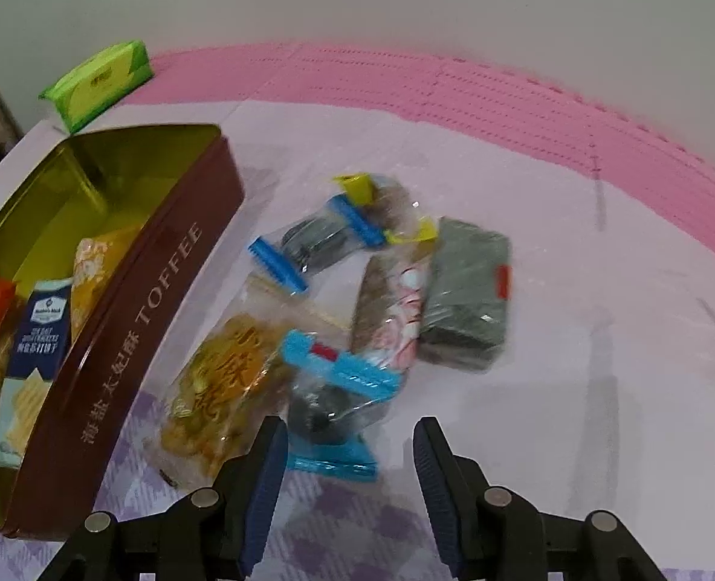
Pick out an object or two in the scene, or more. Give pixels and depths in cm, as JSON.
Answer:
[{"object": "green tissue pack", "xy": [101, 81], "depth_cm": 31.3}, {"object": "grey-green packet", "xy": [466, 289], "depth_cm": 15.0}, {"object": "blue soda-cracker packet", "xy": [40, 332], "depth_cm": 15.4}, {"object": "golden pastry bag", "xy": [219, 392], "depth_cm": 13.3}, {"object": "yellow snack bag", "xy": [101, 258], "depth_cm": 15.5}, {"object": "gold-lined toffee tin", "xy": [152, 296], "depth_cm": 15.7}]

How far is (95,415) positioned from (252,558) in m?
0.11

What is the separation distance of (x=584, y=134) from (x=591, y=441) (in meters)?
0.26

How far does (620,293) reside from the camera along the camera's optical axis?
0.18 metres

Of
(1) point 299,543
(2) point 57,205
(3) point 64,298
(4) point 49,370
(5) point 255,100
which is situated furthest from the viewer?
(5) point 255,100

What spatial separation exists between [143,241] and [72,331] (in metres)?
0.06

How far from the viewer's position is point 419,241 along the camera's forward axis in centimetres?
17.8

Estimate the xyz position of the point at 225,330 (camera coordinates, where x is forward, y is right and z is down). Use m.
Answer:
(0.152, -0.056, 0.016)

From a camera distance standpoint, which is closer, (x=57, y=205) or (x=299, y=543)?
(x=299, y=543)

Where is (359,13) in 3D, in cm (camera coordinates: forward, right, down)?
(32.2, 0.5, -30.2)

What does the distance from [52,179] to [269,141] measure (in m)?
0.18

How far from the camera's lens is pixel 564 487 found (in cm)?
12.5

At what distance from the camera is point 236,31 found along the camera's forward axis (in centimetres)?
37.3

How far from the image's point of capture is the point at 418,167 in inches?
9.14

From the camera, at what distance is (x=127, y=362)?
145 mm

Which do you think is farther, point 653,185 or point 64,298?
point 653,185

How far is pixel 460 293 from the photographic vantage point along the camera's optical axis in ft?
0.49

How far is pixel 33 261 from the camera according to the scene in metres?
0.20
